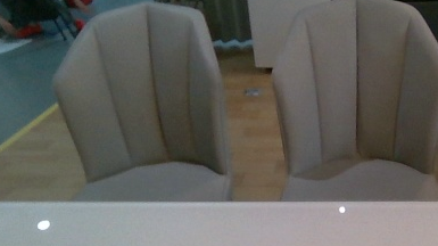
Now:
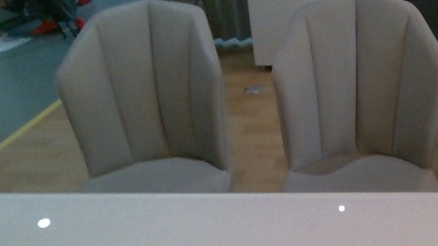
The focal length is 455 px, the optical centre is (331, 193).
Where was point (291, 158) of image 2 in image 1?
[291, 163]
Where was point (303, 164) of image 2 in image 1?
[303, 169]
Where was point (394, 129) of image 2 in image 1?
[395, 133]
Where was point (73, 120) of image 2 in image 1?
[70, 124]
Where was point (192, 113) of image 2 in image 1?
[191, 117]
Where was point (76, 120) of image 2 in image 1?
[74, 124]
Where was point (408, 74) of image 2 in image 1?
[410, 78]
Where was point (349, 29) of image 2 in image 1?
[350, 32]
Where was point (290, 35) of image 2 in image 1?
[290, 39]
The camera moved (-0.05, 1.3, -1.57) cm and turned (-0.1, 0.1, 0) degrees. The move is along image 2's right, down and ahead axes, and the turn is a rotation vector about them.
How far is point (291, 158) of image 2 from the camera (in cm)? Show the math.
Same point in image 1: (291, 163)
Lens distortion: small
Without the rotation = (291, 163) rotated by (0.1, -0.1, 0) degrees = (290, 162)
Disparity in y = 162 − 158 = 4 px, too small to triangulate
Depth by eye ≈ 136.6 cm
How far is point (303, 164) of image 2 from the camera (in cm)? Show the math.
Same point in image 1: (303, 169)
Lens distortion: small
Without the rotation = (303, 169) rotated by (0.1, -0.1, 0) degrees = (302, 168)
Disparity in y = 168 − 164 = 4 px, too small to triangulate
Depth by eye ≈ 139.6 cm
